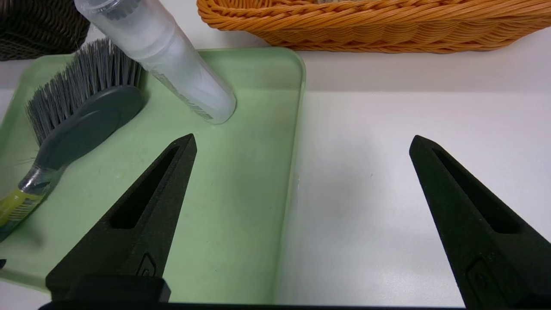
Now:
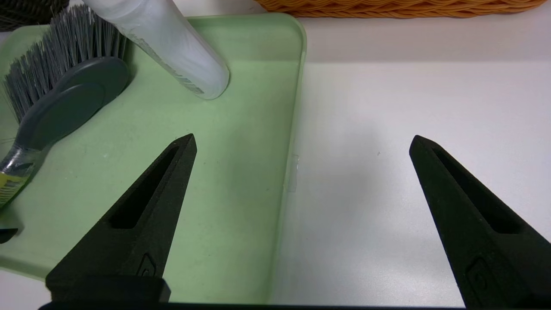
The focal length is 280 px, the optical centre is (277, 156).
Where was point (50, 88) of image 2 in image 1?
[70, 114]
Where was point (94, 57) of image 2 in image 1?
[113, 85]
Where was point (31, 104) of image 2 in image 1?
[52, 128]
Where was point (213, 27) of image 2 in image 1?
[221, 58]
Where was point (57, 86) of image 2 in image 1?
[78, 112]
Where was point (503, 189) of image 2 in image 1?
hidden
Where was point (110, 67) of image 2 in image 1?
[126, 94]
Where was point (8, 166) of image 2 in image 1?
[27, 185]
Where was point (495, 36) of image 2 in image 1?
[473, 70]
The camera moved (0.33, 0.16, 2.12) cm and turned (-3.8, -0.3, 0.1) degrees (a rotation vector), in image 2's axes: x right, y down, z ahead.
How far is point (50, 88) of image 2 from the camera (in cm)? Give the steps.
Same point in image 1: (70, 114)
Lens distortion: small
Corrected for the turn = (70, 114) rotated by (3.8, 0.3, -0.1) degrees = (70, 95)
Disparity in x = 70 - 50 = 20 px
Pixels from centre = 70 - 277 = -207 px
Depth = (focal length * move right - pixels from centre * move ahead) / disparity = (280 * 0.33 - (-207) * 2.12) / 20 = (92.4 - (-438.84)) / 20 = 531.24 / 20 = 26.6 cm
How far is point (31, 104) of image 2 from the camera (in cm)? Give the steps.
Same point in image 1: (52, 128)
Lens distortion: small
Corrected for the turn = (52, 128) rotated by (3.8, 0.3, -0.1) degrees = (52, 110)
Disparity in x = 52 - 31 = 21 px
Pixels from centre = 52 - 277 = -225 px
Depth = (focal length * move right - pixels from centre * move ahead) / disparity = (280 * 0.33 - (-225) * 2.12) / 21 = (92.4 - (-477)) / 21 = 569.4 / 21 = 27.1 cm
